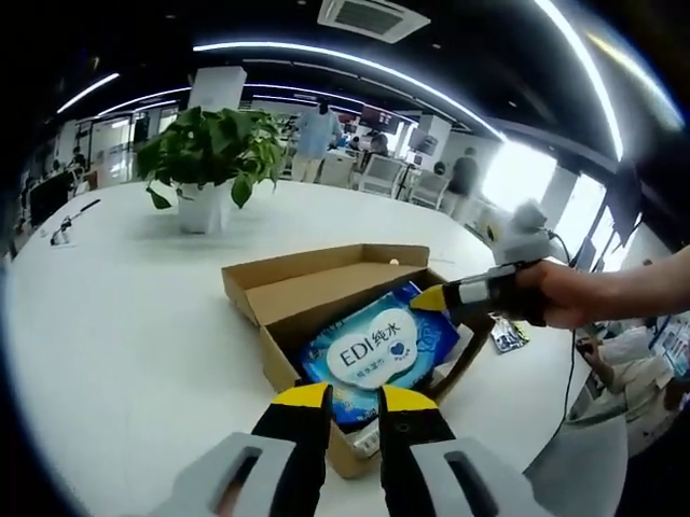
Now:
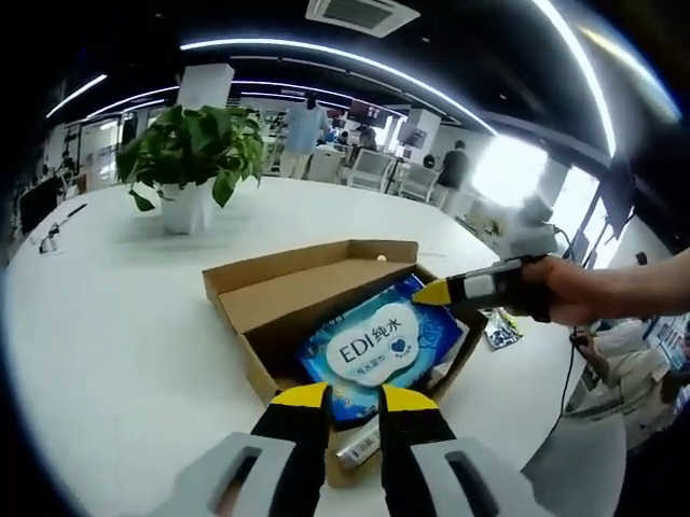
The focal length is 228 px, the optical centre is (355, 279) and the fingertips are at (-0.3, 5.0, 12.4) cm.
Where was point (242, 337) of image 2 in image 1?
[264, 330]
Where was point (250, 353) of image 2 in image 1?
[271, 346]
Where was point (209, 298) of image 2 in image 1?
[228, 295]
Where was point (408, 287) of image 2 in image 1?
[405, 293]
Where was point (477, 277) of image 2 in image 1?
[472, 283]
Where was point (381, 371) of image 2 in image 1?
[380, 373]
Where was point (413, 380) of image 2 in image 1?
[413, 382]
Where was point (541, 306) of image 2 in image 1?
[536, 311]
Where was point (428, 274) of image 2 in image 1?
[439, 278]
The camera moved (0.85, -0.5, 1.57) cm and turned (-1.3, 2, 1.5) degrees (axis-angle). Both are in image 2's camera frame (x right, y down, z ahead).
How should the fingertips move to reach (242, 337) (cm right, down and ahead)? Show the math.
Match in image 1: (264, 330)
Lens distortion: too large to triangulate
Estimated depth ≈ 17.2 cm
Right of the camera ≈ -9.7 cm
Down from the camera ≈ 4.9 cm
From the fingertips = (right, down, depth) - fingertips = (-9.7, 4.9, 17.2) - (-0.3, 5.0, 12.4) = (-9.4, -0.1, 4.8) cm
Would the fingertips close on that exact spot? no
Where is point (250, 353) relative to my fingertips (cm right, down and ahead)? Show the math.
Match in image 1: (271, 346)
Lens distortion: too large to triangulate
Estimated depth ≈ 16.6 cm
Right of the camera ≈ -8.6 cm
Down from the camera ≈ 6.1 cm
From the fingertips = (right, down, depth) - fingertips = (-8.6, 6.1, 16.6) - (-0.3, 5.0, 12.4) = (-8.3, 1.1, 4.2) cm
Would the fingertips close on that exact spot? no
